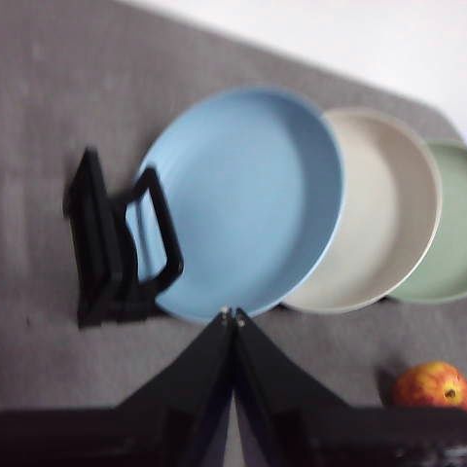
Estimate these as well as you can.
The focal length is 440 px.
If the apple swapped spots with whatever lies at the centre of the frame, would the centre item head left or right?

right

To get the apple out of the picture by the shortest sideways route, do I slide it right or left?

right

